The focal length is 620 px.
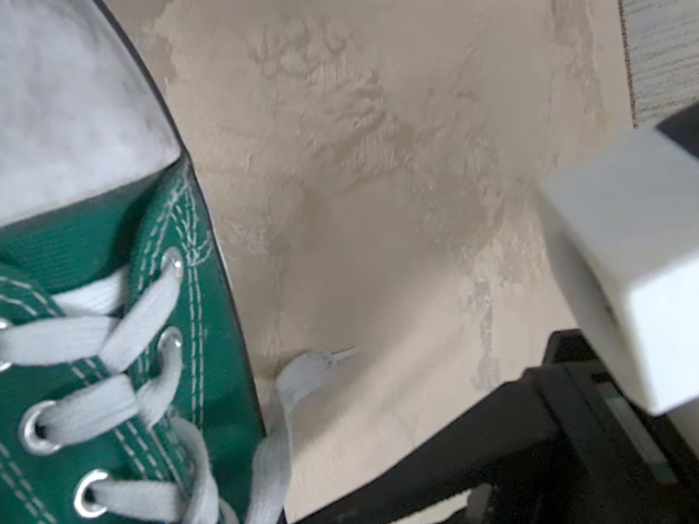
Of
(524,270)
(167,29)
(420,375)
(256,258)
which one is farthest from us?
(524,270)

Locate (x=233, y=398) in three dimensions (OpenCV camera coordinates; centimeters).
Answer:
(-3.1, 3.3, 15.6)

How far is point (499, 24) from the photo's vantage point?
0.363 m

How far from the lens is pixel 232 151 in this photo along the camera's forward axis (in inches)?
7.92

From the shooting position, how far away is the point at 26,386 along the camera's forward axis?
106 mm

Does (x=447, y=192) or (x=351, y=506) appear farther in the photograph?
(x=447, y=192)

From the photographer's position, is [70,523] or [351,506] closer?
[70,523]

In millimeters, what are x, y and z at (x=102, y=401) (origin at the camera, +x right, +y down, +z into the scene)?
(-48, 25, 113)

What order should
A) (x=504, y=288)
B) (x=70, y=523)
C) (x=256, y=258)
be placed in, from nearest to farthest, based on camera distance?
1. (x=70, y=523)
2. (x=256, y=258)
3. (x=504, y=288)

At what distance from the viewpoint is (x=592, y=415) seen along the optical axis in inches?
6.17

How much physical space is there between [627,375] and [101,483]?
0.316 feet

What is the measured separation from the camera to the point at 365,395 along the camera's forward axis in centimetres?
24.5

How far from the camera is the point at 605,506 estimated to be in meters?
0.137

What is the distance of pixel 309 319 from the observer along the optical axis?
22.3 cm

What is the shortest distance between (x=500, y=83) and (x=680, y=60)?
0.987 feet

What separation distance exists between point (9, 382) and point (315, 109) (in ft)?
0.513

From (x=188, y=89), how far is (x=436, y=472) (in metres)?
0.126

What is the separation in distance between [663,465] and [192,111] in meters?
0.154

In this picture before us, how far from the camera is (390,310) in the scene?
262 millimetres

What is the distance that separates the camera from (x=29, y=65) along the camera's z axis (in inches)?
4.31

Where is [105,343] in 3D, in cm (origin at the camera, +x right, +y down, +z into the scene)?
(-4.9, 1.5, 11.8)

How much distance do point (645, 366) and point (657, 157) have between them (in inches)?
1.13
